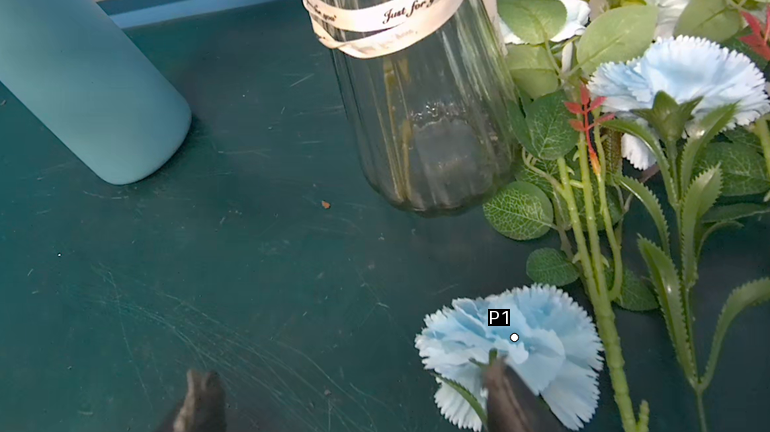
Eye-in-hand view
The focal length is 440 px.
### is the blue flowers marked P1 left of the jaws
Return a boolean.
False

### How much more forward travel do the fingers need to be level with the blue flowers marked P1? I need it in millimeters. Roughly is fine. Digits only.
66

